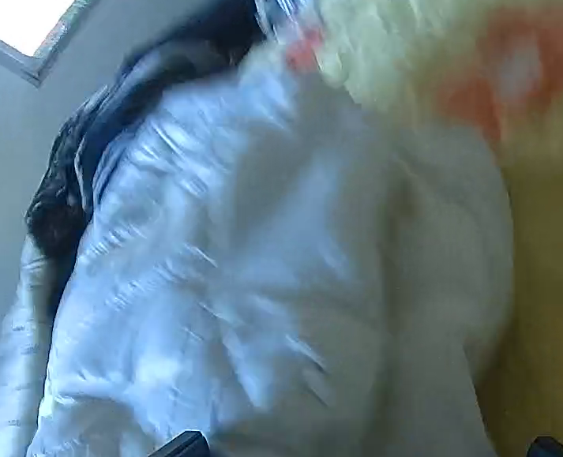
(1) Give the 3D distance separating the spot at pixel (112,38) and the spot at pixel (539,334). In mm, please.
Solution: Around 2206 mm
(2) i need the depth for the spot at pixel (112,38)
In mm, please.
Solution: Around 2115 mm
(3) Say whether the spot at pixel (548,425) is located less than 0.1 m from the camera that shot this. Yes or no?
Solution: No
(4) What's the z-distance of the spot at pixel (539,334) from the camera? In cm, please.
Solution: Around 18.6 cm
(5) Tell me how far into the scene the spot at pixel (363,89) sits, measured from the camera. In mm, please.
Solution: Around 421 mm
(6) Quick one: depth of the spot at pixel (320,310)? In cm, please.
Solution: Around 14.3 cm
